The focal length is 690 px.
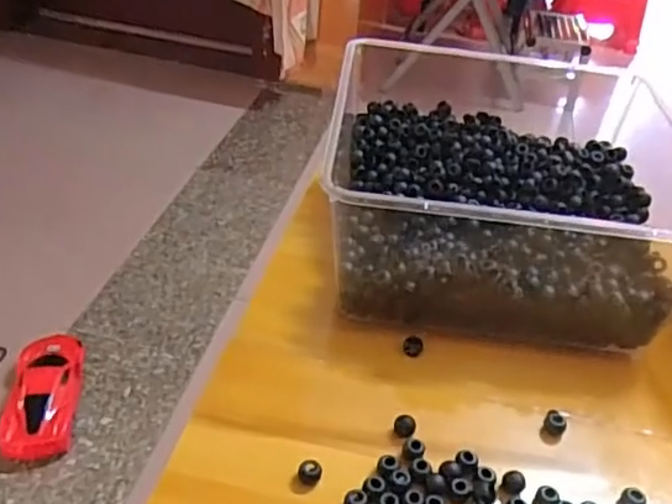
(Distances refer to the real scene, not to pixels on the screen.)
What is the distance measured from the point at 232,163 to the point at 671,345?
134.7cm

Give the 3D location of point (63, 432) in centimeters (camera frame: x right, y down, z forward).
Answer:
(-40.8, 27.1, 103.4)

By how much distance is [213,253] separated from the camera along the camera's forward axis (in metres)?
1.459

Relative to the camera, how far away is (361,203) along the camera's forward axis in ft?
1.534

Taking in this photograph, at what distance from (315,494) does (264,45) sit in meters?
1.849

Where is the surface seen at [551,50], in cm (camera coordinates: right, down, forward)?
(69.6, -65.2, 220.9)

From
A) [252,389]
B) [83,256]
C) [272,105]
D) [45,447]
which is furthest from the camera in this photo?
[272,105]

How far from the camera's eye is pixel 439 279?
519 mm

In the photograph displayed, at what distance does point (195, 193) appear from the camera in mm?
1624

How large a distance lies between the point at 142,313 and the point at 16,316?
23.3 centimetres

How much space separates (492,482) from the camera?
17.61 inches

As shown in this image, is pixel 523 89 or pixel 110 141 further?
pixel 523 89

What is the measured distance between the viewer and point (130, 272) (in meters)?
1.395

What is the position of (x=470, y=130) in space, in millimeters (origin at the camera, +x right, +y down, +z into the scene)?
(136, -124, 696)

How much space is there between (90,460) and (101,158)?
3.104 ft

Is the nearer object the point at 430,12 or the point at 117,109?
the point at 117,109

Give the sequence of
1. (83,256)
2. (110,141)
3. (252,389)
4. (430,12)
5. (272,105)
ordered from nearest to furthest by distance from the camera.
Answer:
(252,389) → (83,256) → (110,141) → (272,105) → (430,12)

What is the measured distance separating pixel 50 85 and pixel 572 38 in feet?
5.255

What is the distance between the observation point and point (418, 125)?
0.697m

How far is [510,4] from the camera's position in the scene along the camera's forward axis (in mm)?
2648

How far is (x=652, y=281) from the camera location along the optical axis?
54.2 centimetres

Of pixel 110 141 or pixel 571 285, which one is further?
pixel 110 141

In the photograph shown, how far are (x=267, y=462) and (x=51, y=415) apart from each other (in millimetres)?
704
